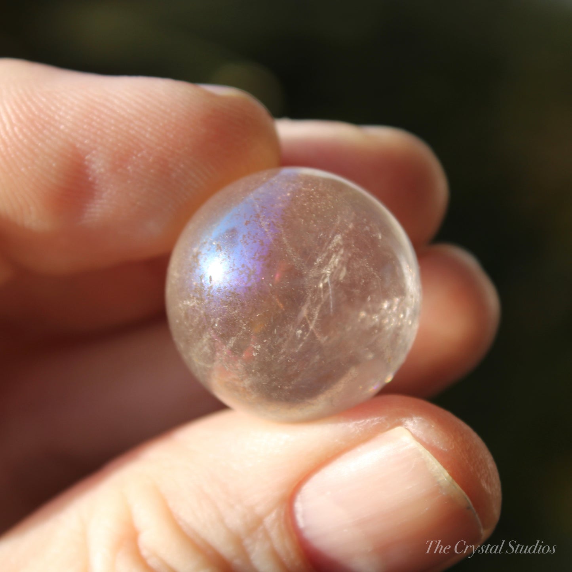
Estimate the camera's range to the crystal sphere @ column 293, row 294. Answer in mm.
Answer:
76 millimetres
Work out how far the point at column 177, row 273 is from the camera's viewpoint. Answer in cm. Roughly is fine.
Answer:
8 centimetres
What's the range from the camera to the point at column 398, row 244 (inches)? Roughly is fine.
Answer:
3 inches
